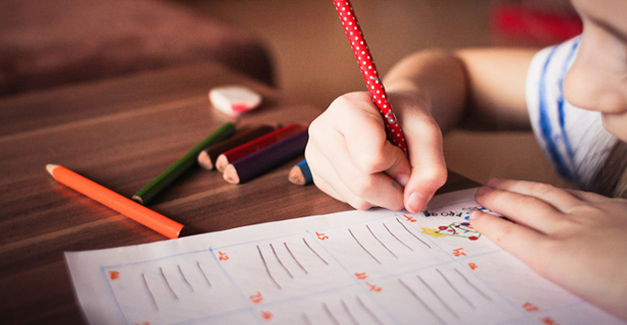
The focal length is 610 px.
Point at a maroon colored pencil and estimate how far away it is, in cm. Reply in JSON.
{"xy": [256, 146], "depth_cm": 38.7}
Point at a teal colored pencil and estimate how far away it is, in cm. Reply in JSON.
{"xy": [181, 165], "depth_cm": 37.4}
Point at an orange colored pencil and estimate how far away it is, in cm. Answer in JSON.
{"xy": [117, 202], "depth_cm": 33.5}
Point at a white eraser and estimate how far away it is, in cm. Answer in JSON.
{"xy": [234, 99], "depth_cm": 48.1}
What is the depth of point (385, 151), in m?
0.31
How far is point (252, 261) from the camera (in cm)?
29.6
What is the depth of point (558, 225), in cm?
30.1
